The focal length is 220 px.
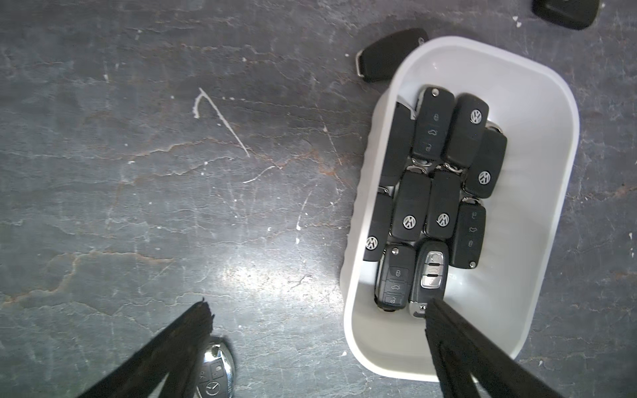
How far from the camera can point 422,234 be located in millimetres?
228

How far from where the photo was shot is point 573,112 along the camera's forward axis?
0.578 feet

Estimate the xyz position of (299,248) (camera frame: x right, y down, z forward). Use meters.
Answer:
(-0.019, 0.055, 0.224)

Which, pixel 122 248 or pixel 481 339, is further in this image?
pixel 122 248

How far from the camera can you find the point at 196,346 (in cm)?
8.7

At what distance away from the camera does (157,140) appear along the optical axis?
0.651 ft

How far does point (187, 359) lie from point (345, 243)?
166 millimetres

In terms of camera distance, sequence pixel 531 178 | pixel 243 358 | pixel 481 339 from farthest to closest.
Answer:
pixel 243 358 > pixel 531 178 > pixel 481 339

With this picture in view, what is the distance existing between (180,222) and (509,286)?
0.311 metres

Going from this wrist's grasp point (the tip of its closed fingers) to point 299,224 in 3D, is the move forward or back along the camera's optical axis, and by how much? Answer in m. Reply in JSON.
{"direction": "forward", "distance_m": 0.126}

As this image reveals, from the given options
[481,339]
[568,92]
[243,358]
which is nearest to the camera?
[481,339]

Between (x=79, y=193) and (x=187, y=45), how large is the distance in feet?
0.504

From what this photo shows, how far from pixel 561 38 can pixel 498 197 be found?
0.183 metres

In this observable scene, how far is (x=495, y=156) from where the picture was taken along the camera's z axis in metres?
0.222

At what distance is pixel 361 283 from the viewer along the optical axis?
23.2cm

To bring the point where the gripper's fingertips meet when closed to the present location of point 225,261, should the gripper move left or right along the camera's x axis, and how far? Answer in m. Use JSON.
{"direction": "left", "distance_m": 0.090}

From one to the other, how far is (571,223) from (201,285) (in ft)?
1.385

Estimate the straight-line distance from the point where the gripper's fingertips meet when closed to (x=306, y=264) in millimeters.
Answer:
133

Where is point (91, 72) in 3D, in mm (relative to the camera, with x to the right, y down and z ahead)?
(-191, -93, 187)

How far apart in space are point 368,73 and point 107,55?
22.4 cm

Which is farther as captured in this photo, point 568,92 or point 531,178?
point 531,178

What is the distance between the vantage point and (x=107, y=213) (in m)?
0.199

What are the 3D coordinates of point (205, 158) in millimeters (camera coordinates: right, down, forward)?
(-103, -28, 205)

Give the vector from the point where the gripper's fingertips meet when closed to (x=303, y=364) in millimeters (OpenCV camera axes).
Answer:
(-15, 122, 140)

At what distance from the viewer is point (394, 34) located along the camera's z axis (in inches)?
7.85

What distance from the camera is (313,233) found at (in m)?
0.224
